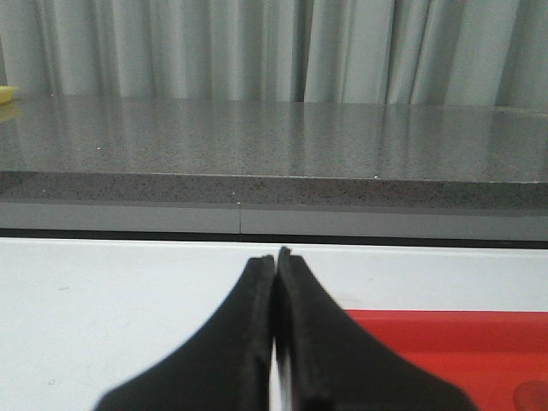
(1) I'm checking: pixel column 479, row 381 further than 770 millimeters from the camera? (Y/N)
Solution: N
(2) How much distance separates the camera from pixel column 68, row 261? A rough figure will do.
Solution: 526 millimeters
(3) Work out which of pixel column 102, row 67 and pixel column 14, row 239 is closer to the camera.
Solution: pixel column 14, row 239
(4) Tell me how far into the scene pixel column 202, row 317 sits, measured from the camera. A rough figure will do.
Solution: 430 millimeters
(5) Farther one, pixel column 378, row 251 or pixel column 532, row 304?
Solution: pixel column 378, row 251
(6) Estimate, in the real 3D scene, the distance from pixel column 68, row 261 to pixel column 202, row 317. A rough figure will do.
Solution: 211 millimeters
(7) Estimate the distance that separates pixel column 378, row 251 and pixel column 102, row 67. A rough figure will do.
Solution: 948 millimeters
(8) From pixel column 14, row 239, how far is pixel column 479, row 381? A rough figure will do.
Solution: 581 millimeters
